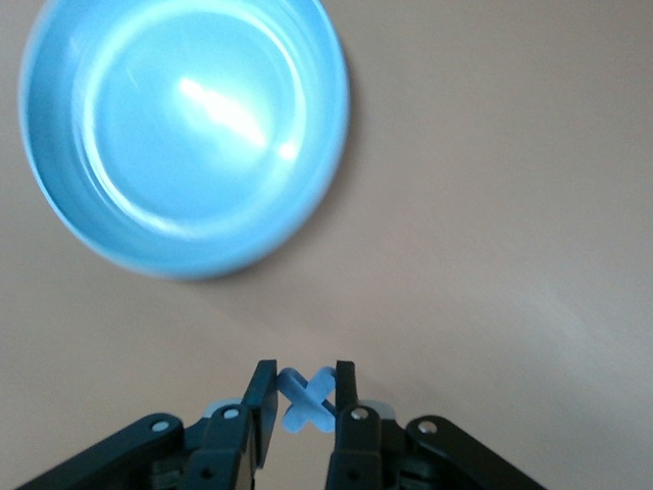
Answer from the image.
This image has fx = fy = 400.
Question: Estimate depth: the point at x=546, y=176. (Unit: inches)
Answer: Maybe 8.9in.

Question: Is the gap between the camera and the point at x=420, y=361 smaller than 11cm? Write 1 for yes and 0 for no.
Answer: 0

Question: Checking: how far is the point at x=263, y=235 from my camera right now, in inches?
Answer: 8.9in.

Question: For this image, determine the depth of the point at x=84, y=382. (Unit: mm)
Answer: It's 263mm away.

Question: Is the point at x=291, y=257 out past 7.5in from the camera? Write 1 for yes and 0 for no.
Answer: 1

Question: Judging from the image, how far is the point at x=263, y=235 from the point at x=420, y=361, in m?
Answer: approx 0.120m

